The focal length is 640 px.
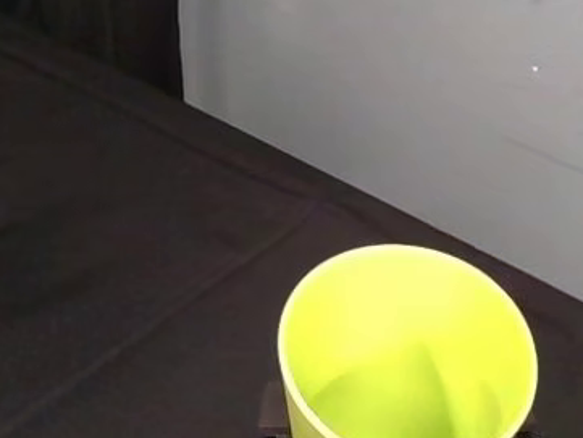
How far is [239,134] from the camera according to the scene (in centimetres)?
58.2

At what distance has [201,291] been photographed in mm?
419

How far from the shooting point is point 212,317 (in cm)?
40.0

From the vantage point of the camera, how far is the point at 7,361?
36.8 cm

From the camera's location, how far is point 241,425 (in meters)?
0.338

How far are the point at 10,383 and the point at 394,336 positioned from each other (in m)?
0.262

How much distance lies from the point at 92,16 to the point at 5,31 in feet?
0.500

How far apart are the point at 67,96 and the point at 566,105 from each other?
1.620 ft

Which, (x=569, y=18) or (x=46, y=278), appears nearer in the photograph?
(x=46, y=278)

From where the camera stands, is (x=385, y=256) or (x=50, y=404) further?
(x=50, y=404)

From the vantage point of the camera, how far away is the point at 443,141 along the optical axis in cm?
75.3

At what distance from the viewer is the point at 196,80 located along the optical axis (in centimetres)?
103.2

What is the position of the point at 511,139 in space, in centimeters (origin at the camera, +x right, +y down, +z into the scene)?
(24.5, -8.8, 68.7)

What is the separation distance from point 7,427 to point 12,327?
71 millimetres

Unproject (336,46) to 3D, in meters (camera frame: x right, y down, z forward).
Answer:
(0.059, -0.220, 0.805)

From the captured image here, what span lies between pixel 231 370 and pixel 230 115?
69.7 centimetres

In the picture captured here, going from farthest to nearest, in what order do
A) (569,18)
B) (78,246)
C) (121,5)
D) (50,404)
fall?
1. (121,5)
2. (569,18)
3. (78,246)
4. (50,404)

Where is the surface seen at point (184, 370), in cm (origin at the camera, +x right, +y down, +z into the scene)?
(-5.9, 8.5, 36.6)

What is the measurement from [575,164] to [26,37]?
0.615m

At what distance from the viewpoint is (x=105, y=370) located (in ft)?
1.195

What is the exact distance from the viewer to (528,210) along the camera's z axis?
0.712m

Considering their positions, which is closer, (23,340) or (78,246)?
(23,340)

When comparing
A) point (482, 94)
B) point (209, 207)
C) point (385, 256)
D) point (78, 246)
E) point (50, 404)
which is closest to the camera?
point (385, 256)
